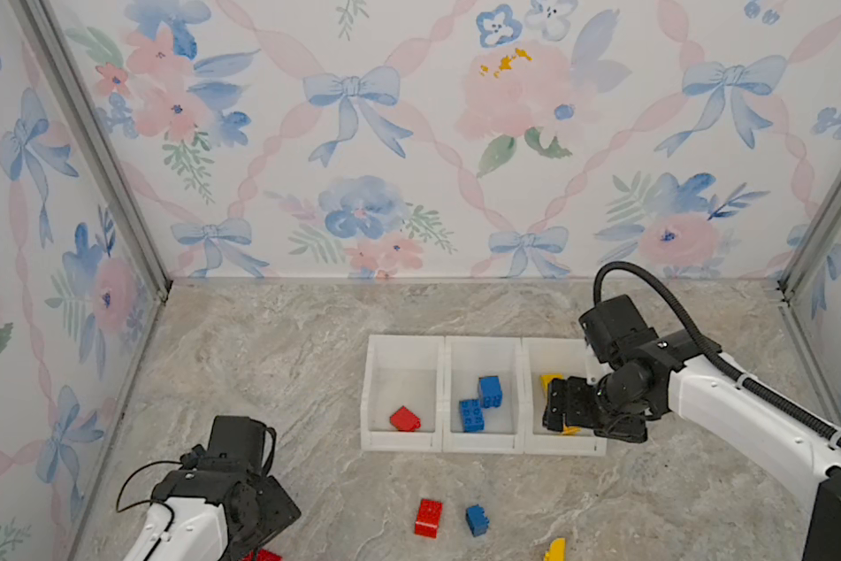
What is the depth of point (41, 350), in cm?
90.7
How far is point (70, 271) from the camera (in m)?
0.98
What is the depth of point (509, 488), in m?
0.97
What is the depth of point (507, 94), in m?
0.99
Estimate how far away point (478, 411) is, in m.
1.04
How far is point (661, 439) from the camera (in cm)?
102.4
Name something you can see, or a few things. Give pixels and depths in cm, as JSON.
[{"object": "red square lego brick", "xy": [429, 511], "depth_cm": 93.1}, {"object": "yellow curved lego brick", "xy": [556, 557], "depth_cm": 87.6}, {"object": "small blue lego brick", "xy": [477, 518], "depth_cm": 92.8}]
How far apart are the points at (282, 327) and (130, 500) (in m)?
0.37
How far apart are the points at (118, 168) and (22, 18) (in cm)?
24.7
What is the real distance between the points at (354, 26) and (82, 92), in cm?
40.7
